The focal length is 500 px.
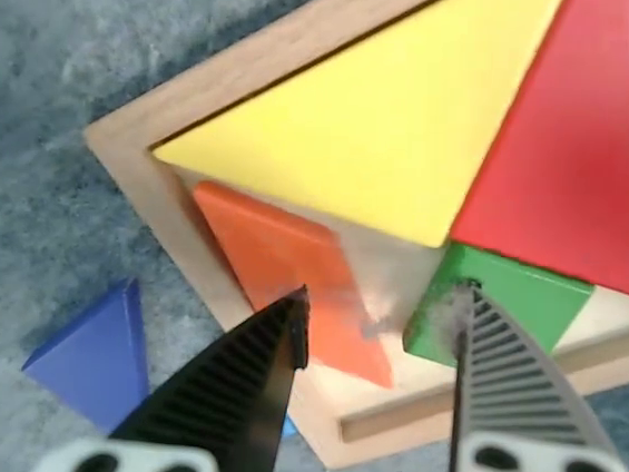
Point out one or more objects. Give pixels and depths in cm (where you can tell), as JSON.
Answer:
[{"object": "blue triangle", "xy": [91, 354], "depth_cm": 13.9}, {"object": "green square", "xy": [507, 308]}]

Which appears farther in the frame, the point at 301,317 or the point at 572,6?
the point at 301,317

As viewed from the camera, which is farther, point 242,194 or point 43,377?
point 43,377

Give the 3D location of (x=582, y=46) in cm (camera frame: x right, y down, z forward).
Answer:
(5.1, -3.6, 9.5)

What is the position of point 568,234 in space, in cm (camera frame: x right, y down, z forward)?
(5.7, 0.0, 11.3)

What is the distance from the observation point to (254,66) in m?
0.101

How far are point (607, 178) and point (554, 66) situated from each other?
2.8 cm

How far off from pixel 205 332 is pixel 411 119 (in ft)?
0.274

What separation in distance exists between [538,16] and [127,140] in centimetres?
8.7

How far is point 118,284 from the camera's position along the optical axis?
135 mm

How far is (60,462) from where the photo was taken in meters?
0.073

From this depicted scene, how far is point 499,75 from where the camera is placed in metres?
0.098

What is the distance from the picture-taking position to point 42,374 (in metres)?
0.144

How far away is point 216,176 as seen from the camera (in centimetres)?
11.3

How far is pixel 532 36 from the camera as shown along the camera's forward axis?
0.094 meters

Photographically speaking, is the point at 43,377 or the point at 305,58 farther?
the point at 43,377

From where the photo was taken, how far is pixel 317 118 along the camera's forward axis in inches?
4.12

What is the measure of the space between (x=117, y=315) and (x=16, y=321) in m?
0.038
